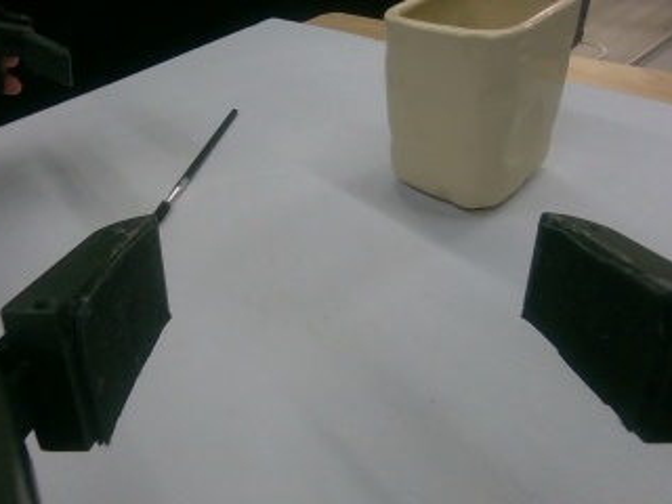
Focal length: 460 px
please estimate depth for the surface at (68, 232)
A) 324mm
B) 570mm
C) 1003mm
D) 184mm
A) 324mm

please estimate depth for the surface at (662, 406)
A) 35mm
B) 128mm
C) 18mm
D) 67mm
D) 67mm

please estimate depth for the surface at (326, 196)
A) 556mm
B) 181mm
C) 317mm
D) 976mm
C) 317mm

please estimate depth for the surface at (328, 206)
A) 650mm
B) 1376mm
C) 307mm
C) 307mm

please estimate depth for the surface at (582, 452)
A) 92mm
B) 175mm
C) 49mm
B) 175mm

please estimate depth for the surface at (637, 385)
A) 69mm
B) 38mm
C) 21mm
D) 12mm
A) 69mm

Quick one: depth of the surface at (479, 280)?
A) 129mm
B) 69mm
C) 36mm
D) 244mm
D) 244mm

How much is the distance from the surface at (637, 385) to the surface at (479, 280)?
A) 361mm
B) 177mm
B) 177mm

